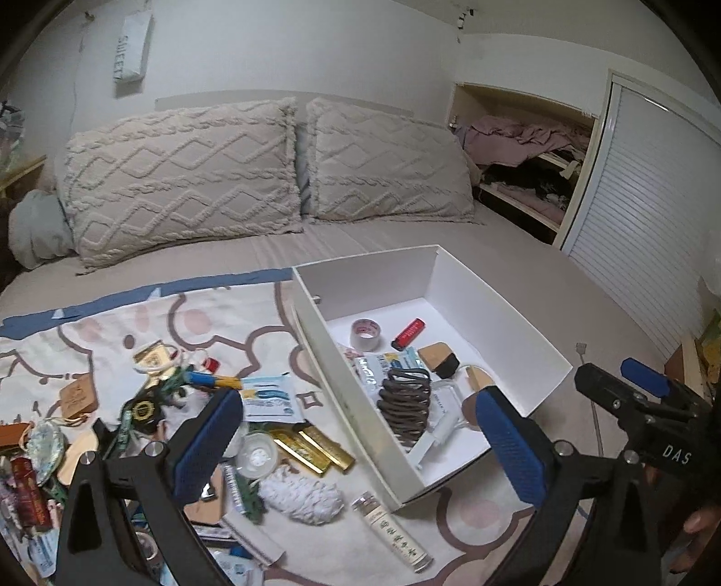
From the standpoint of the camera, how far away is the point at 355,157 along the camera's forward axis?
740 millimetres

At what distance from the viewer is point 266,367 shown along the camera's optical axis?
0.356 metres

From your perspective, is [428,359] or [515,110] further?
[515,110]

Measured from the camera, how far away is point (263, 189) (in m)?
0.662

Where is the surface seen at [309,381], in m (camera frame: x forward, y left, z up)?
(0.350, 0.067, -0.116)

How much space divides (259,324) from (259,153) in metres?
0.472

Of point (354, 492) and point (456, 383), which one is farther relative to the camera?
point (456, 383)

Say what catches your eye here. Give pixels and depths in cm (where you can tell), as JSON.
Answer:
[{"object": "white box", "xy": [496, 306], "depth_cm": 38.0}, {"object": "red lighter", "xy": [408, 333], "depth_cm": 43.3}, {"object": "clear tape roll", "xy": [366, 333]}, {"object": "printed tube", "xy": [396, 533], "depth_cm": 19.0}, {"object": "slatted door", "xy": [641, 215]}, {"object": "patterned blanket", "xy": [131, 315], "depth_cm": 33.5}]

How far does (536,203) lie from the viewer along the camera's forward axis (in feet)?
3.335

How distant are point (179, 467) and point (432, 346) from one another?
40.1 cm

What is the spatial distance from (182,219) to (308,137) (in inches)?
15.98

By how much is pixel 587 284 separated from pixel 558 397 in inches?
24.12

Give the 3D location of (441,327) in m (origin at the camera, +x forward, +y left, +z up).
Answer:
(0.472, -0.142, -0.059)

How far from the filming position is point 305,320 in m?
0.351

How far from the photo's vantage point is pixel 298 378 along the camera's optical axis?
35.2 centimetres

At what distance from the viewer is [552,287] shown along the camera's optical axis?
0.698m

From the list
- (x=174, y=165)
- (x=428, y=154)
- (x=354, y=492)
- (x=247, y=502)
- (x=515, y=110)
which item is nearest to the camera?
(x=247, y=502)

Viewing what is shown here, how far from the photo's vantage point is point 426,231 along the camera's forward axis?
0.846 metres
